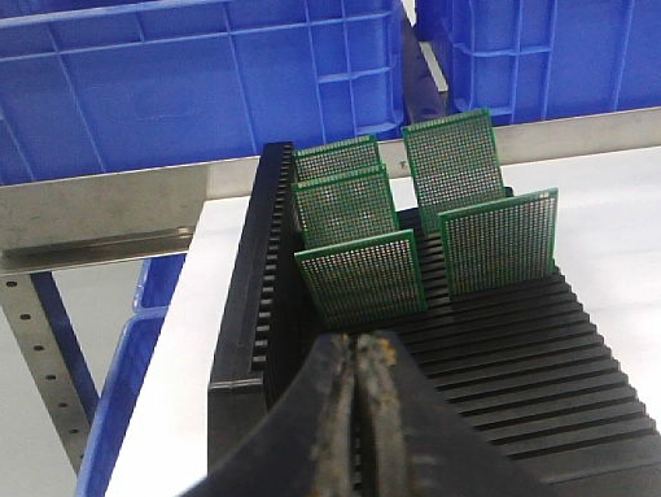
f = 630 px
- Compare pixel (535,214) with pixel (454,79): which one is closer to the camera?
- pixel (535,214)
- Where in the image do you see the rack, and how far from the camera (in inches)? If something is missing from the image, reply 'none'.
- (533,365), 12.1 in
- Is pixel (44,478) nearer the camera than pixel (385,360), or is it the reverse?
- pixel (385,360)
